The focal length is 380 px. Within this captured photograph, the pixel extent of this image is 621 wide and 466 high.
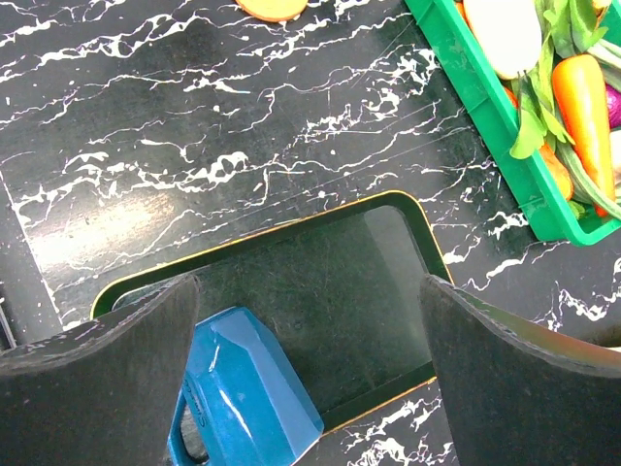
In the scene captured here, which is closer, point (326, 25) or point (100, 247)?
point (100, 247)

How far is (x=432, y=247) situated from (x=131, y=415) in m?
0.336

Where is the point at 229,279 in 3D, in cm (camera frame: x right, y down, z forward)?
(-7.7, 3.8, 34.7)

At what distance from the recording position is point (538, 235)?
433 mm

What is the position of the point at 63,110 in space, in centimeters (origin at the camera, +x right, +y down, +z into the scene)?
(-23.1, -11.7, 34.6)

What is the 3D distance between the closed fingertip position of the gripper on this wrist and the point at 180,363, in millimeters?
54

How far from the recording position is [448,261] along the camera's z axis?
40.6 centimetres

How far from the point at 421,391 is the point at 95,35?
47.2 centimetres

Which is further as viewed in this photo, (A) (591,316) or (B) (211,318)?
(A) (591,316)

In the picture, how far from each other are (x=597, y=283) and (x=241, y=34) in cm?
49.9

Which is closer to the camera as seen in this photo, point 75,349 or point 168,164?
point 75,349

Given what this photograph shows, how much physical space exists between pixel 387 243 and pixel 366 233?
2.5 centimetres

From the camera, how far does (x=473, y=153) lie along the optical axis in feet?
1.455

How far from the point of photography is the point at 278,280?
14.05 inches

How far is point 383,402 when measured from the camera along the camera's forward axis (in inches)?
13.66

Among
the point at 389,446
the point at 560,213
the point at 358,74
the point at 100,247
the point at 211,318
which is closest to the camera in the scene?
the point at 211,318

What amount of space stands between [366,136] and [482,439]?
0.358m

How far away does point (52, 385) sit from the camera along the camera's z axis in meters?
0.065

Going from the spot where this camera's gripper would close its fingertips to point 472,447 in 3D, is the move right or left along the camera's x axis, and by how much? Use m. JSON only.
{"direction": "right", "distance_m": 0.044}

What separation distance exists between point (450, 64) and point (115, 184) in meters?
0.385

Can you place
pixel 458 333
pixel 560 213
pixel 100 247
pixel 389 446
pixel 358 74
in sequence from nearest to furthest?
pixel 458 333 < pixel 100 247 < pixel 389 446 < pixel 560 213 < pixel 358 74

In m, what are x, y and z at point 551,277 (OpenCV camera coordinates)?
(0.273, 0.046, 0.433)

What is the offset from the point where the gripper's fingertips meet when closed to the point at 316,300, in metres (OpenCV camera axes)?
(0.004, 0.041, 0.212)

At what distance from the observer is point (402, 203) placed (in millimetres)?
395

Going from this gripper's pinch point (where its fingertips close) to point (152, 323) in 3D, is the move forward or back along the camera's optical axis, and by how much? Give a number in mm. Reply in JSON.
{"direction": "back", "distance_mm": 44}

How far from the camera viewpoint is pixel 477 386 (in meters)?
0.097

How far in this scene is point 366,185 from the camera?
402 millimetres
